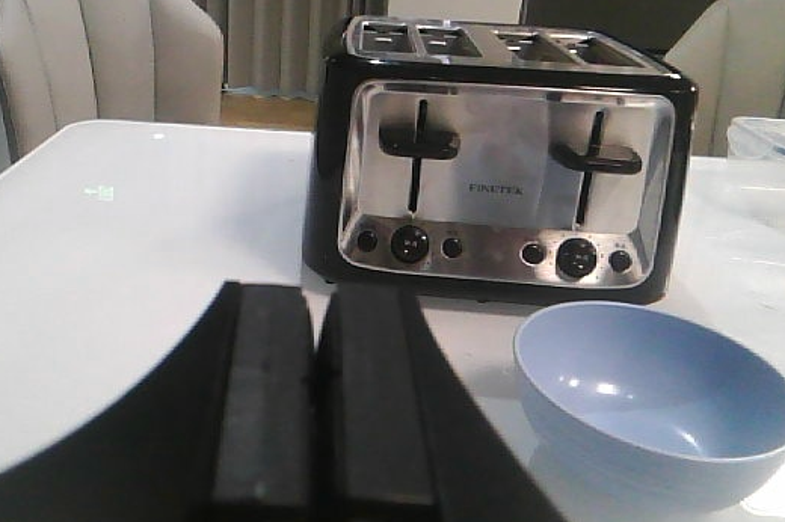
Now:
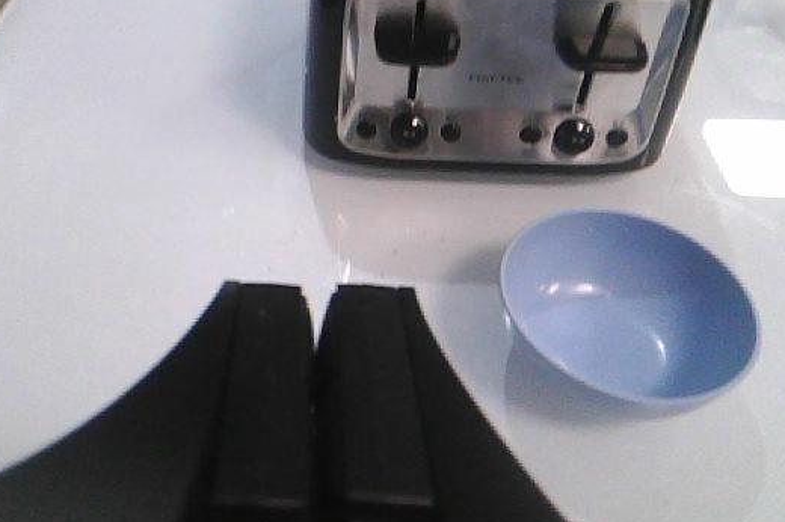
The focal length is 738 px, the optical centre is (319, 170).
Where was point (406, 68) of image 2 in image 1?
[408, 173]
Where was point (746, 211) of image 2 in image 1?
[765, 345]
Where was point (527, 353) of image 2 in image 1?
[551, 427]
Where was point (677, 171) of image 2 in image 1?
[686, 310]
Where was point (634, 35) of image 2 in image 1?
[626, 145]
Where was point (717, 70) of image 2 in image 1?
[710, 238]
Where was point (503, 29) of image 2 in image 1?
[501, 134]
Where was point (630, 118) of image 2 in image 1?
[631, 239]
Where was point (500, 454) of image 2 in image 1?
on the gripper
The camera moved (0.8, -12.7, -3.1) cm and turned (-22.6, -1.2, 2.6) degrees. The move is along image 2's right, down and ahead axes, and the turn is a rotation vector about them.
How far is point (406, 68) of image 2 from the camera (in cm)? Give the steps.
Same point in image 1: (408, 173)
Lens distortion: small
Without the rotation = (408, 173) rotated by (22.6, 1.2, -2.6) degrees = (425, -139)
Parallax in y = -139 − 68 = -207 px
Pixels from centre = -139 − 170 = -309 px
Depth = (focal length × move down − pixels from centre × move ahead) ÷ parallax = (738 × (-12.7) − (-309) × (-3.1)) ÷ (-207) = (-9372.6 − 957.9) ÷ (-207) = -10330.5 ÷ (-207) = 49.9 cm
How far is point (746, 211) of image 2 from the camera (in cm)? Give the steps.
Same point in image 1: (765, 345)
Lens distortion: small
Without the rotation = (765, 345) rotated by (22.6, 1.2, -2.6) degrees = (783, 29)
Parallax in y = 29 − 211 = -182 px
Pixels from centre = 29 − 170 = -141 px
Depth = (focal length × move down − pixels from centre × move ahead) ÷ parallax = (738 × (-12.7) − (-141) × (-3.1)) ÷ (-182) = (-9372.6 − 437.1) ÷ (-182) = -9809.7 ÷ (-182) = 53.9 cm
